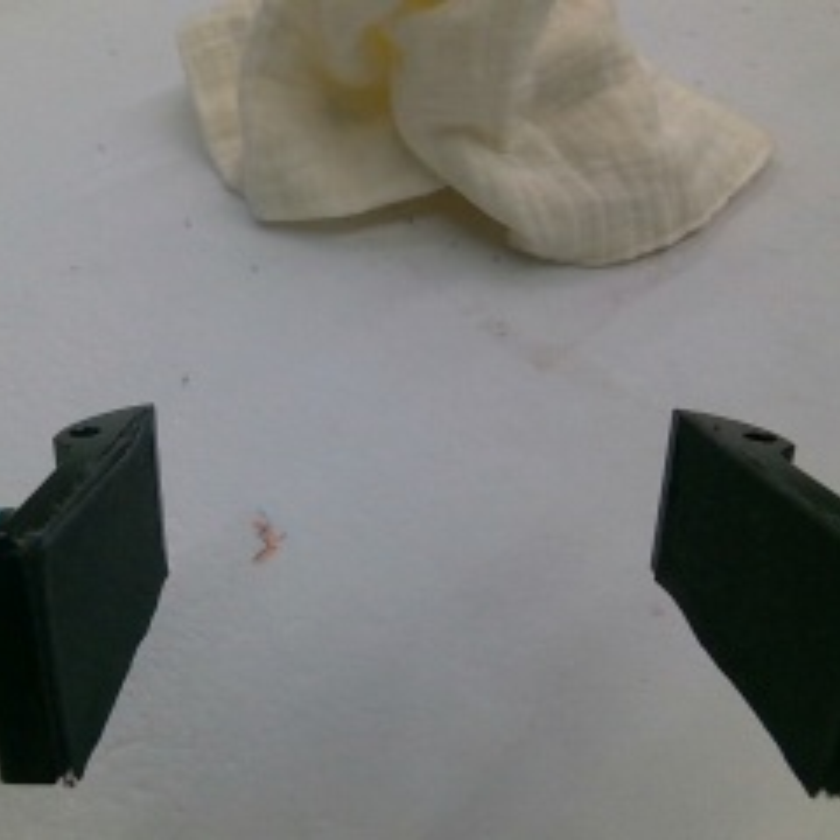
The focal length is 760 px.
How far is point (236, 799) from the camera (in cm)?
14.1
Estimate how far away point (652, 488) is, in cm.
18.7
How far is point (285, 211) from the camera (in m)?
0.243
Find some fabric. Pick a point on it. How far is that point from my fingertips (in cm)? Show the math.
Where the fingertips would meet: pixel (401, 470), depth ≈ 11.4 cm
Fabric: pixel (376, 99), depth ≈ 23.8 cm
Forward = object depth - fingertip depth = 23.8 - 11.4 = 12.4 cm
Right of the fingertips ≈ 0.3 cm
Down from the fingertips ≈ -10.8 cm
Straight-line distance = sqrt(forward^2 + right^2 + down^2) = sqrt(12.4^2 + 0.3^2 + (-10.8)^2) = 16.4 cm
